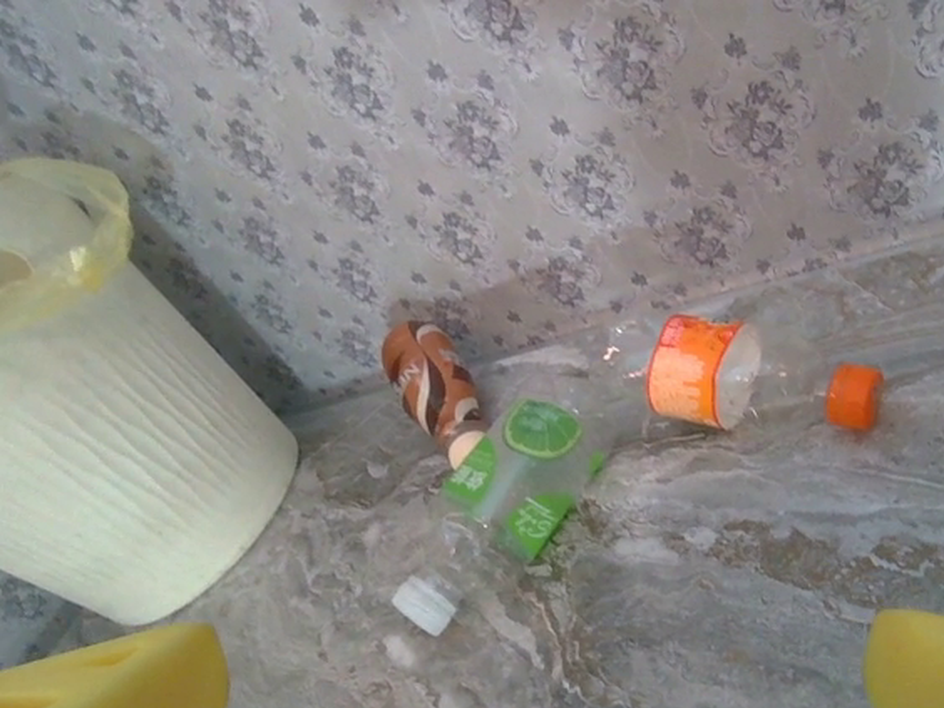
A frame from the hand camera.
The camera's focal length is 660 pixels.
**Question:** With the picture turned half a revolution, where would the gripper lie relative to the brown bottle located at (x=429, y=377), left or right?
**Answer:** left

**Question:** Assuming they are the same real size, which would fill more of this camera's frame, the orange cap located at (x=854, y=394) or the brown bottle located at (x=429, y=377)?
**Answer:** the orange cap

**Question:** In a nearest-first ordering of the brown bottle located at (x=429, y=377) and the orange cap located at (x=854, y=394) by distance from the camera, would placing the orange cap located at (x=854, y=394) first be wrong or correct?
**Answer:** correct

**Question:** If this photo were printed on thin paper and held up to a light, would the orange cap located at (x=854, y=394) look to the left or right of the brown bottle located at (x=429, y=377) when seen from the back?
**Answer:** left

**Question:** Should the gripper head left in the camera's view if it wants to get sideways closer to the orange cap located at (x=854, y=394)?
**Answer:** no

